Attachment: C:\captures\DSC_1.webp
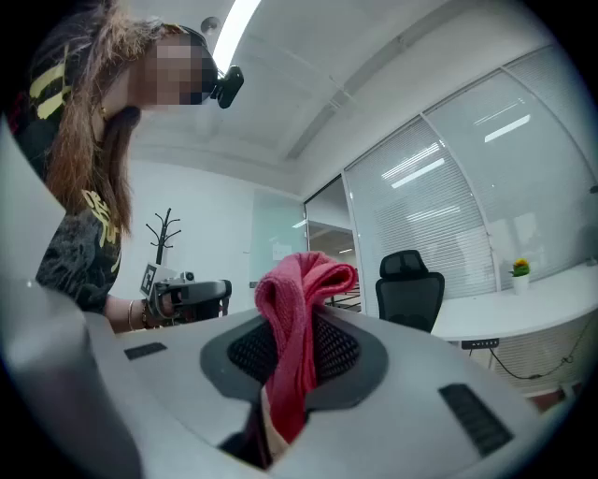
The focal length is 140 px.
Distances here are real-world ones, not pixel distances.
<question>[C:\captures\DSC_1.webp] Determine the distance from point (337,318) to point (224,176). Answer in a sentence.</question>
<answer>A straight line from point (337,318) to point (224,176) would be 2.25 m long.</answer>
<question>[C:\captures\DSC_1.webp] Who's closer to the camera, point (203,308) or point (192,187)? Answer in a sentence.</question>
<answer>Between point (203,308) and point (192,187), the lens is nearest to point (203,308).</answer>
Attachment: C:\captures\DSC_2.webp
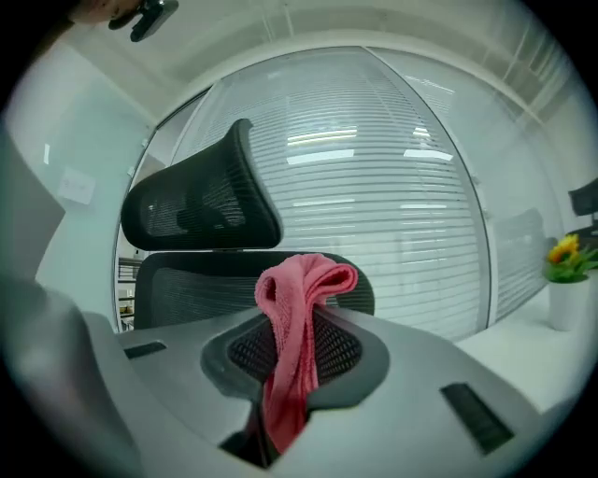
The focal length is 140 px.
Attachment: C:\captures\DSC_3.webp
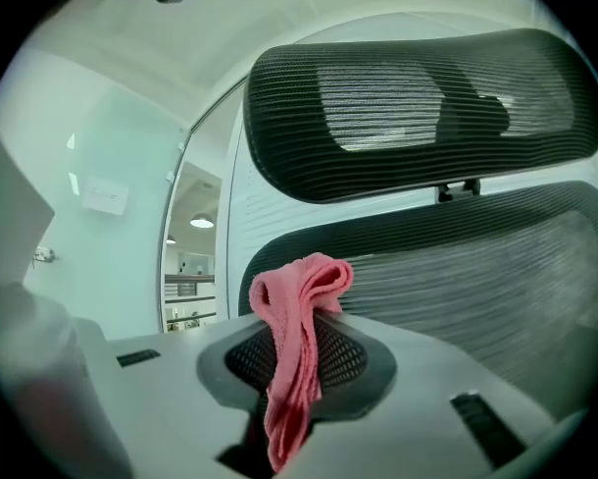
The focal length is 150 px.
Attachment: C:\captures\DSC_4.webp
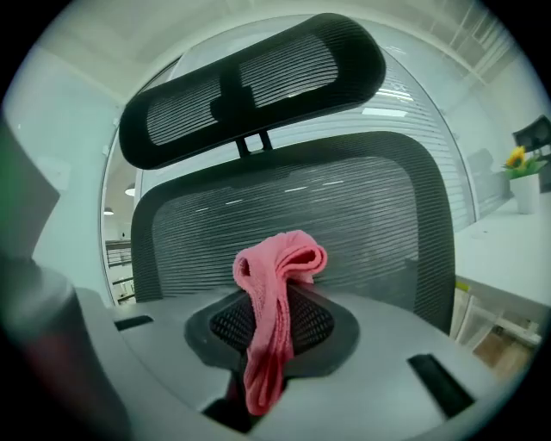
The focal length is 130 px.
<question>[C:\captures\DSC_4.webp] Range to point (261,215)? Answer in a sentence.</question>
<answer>The distance between the lens and point (261,215) is 0.17 m.</answer>
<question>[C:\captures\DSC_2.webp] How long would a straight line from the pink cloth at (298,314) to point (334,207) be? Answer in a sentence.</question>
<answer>Going straight from the pink cloth at (298,314) to point (334,207) covers 0.27 m.</answer>
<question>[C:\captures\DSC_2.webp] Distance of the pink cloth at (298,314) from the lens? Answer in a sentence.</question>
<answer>The scene depth at the pink cloth at (298,314) is 0.08 m.</answer>
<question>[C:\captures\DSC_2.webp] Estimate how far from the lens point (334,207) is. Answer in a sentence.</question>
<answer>Seen from the camera, point (334,207) lies at a depth of 0.31 m.</answer>
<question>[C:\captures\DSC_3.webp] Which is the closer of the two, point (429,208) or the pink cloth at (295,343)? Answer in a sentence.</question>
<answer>Between point (429,208) and the pink cloth at (295,343), the lens is nearest to the pink cloth at (295,343).</answer>
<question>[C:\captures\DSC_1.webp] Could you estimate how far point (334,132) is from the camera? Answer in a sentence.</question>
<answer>Point (334,132) appears at a camera distance of 1.81 m.</answer>
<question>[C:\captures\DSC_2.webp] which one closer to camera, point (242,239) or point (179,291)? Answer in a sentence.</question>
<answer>Of the two, point (242,239) and point (179,291), the one nearest the camera is point (242,239).</answer>
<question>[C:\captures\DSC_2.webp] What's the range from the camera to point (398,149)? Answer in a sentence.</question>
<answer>Point (398,149) appears at a camera distance of 0.29 m.</answer>
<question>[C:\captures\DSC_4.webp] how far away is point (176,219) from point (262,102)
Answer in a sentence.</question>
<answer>The actual distance between point (262,102) and point (176,219) is close to 0.22 m.</answer>
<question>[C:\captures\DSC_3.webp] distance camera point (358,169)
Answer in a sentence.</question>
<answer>The camera sees point (358,169) at a depth of 0.09 m.</answer>
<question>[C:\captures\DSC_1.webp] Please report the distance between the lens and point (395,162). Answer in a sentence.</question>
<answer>By my estimate, point (395,162) is 1.09 m from the camera.</answer>
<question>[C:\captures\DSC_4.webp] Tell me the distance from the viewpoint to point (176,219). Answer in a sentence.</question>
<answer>In camera coordinates, point (176,219) has a depth of 0.20 m.</answer>
